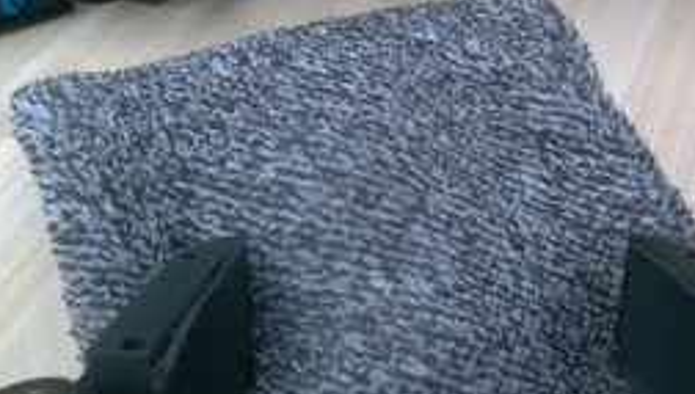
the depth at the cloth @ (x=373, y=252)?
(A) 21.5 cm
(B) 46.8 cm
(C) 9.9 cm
C
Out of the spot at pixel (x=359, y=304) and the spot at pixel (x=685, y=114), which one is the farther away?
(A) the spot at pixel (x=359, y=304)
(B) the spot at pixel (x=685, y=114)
B
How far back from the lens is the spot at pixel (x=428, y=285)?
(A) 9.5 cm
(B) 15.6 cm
A
